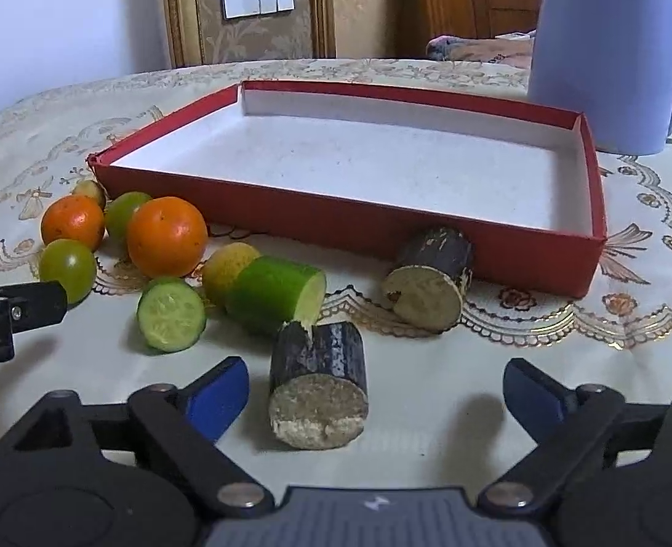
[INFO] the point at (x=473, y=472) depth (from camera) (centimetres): 13.8
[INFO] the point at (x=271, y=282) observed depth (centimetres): 18.0
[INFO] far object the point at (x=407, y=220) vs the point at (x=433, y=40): point at (x=433, y=40)
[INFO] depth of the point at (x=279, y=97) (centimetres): 40.6
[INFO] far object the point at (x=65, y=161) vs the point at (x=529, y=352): point at (x=65, y=161)
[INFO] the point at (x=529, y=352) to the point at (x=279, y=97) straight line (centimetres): 33.1
